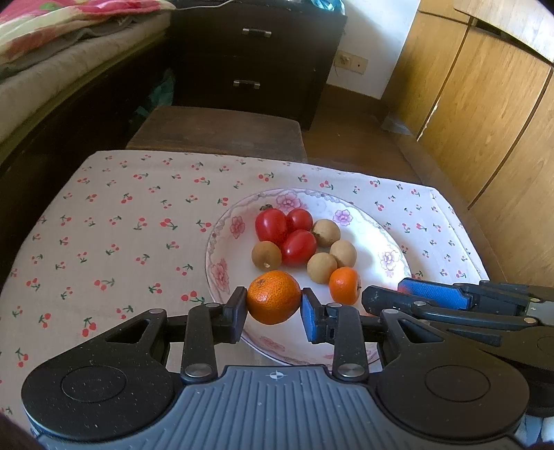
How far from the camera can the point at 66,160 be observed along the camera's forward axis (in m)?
0.280

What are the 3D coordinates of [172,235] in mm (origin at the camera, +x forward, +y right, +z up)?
(234, -99, -1)

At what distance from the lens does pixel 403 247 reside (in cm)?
28.6

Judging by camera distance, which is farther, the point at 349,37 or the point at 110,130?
the point at 349,37

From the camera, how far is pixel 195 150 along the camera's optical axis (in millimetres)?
334

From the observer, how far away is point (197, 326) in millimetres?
83

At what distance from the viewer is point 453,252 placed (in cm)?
29.7

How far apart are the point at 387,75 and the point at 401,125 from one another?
1.059 ft

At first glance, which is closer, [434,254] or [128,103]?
[434,254]

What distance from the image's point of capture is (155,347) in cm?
7.2

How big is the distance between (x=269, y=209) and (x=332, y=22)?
2.588 feet

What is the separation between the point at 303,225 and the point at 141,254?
15.1 cm

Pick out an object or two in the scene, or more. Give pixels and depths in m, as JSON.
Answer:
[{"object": "orange", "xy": [273, 298], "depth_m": 0.132}, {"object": "white floral plate", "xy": [367, 222], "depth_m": 0.258}, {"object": "wooden stool", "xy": [222, 131], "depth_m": 0.378}, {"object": "cherry-print cloth", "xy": [121, 242], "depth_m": 0.213}]

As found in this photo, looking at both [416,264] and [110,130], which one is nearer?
[416,264]

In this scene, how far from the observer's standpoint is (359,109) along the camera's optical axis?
1.215 meters

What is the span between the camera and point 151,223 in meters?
0.238

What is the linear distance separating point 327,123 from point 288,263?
3.316ft

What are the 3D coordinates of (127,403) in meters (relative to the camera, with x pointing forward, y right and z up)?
(0.043, -0.035, -0.039)
